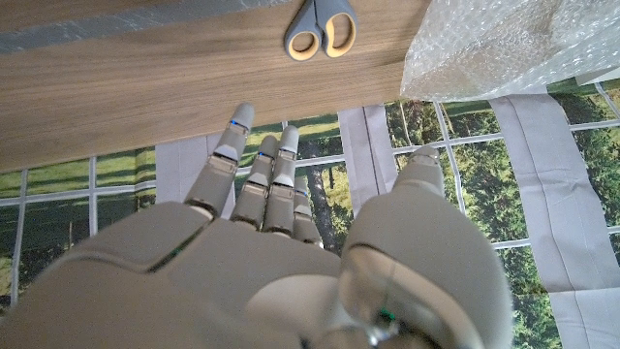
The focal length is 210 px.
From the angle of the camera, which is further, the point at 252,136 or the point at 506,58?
the point at 252,136

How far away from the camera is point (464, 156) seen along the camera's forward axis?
43.8 centimetres

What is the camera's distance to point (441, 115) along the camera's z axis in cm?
45.9

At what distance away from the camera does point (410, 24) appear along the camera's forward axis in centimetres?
26.2

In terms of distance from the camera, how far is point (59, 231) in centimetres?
41.2

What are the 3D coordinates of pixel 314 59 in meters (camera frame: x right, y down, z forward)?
(0.000, -0.150, 0.286)

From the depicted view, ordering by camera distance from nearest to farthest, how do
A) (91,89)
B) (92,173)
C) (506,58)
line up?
(91,89), (506,58), (92,173)

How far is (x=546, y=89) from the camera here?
1.588ft

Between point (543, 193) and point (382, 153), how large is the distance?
12.74 inches

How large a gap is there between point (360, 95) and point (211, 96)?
0.261 metres

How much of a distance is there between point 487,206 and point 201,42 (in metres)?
0.530

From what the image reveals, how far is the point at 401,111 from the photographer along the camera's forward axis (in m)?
0.465

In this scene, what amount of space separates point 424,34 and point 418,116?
0.778 ft

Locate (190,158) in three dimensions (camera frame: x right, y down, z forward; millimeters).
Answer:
(-251, -44, 437)

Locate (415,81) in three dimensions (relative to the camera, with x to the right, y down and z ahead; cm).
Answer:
(13.2, -12.0, 28.0)

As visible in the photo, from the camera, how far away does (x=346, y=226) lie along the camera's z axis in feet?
1.379

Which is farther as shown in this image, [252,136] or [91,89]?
[252,136]

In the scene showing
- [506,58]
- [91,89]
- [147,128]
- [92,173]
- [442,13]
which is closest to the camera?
[442,13]

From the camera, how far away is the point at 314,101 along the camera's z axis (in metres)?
0.394

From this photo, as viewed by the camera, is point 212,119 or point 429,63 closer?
point 429,63

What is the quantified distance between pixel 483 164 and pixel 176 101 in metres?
0.560

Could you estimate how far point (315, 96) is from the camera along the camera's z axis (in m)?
0.381

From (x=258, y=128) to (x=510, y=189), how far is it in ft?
1.701
